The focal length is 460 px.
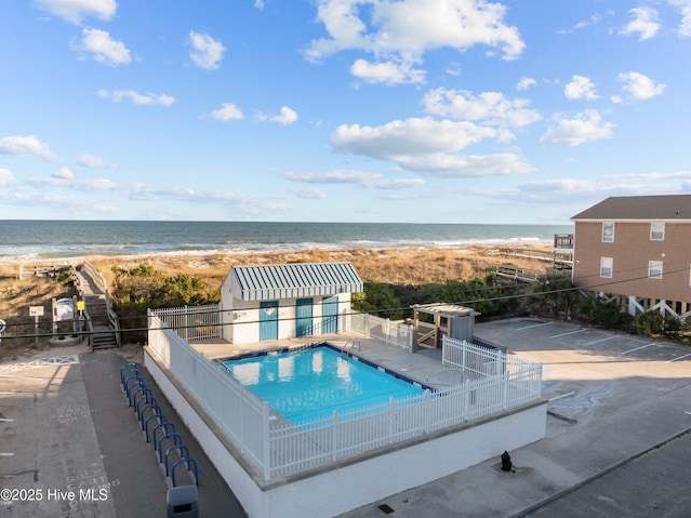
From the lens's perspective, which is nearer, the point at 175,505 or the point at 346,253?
the point at 175,505

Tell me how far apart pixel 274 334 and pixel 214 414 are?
8.94 metres

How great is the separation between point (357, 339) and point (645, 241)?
16.9 meters

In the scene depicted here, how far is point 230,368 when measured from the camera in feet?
55.3

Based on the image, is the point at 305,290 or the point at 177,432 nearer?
the point at 177,432

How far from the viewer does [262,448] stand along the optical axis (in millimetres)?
8333

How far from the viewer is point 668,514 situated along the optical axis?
8.54 m

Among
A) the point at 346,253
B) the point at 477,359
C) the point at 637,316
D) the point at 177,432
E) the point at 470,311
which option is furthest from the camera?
the point at 346,253

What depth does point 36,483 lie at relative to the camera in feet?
30.4

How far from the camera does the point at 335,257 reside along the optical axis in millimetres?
63530

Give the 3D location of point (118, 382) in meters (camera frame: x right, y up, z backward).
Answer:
(-7.78, -4.23, -15.59)

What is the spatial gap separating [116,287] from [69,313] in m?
4.75

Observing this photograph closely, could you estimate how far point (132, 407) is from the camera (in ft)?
44.0

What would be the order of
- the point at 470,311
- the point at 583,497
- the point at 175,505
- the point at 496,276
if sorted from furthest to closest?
the point at 496,276
the point at 470,311
the point at 583,497
the point at 175,505

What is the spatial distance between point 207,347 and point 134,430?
21.9ft

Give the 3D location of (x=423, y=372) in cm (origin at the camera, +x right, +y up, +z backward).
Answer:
(265, -387, -1550)

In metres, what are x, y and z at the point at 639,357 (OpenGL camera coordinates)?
(12.27, -4.11, -19.00)

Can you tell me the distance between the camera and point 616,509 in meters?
8.67

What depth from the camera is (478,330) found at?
23741 millimetres

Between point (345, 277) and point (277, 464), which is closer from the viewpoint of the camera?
point (277, 464)

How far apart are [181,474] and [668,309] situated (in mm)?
24426

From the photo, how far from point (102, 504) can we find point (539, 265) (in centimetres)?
4665

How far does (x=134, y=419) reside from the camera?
41.3 ft
